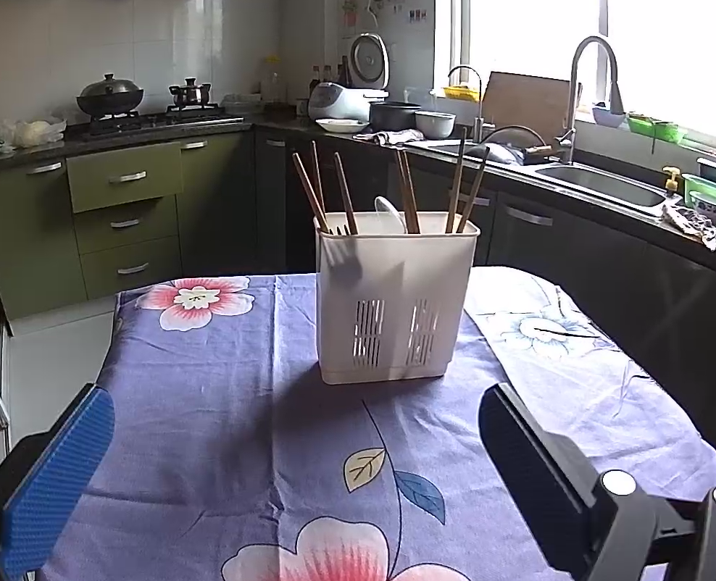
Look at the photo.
depth from camera for the surface at (375,45)
Report lengths in cm.
175 centimeters.
What's the range from the camera to the surface at (472,218) in cm?
116 centimeters.
Using depth, how far is the surface at (546,22) from the surface at (472,218) in cm?
102 centimeters.
how far the surface at (375,45) from the surface at (7,26)
Report lengths in cm.
183 centimeters.
Range to the surface at (546,22) in cm?
143 centimeters.
From where this photo was taken, how far away is the surface at (292,258) in cm?
200 centimeters.
Between the surface at (94,51) and the surface at (292,258), how far is it in cm?
151 centimeters.
Tell me if the surface at (7,26) is beyond 290 centimeters from the camera. Reply YES or NO.
NO.
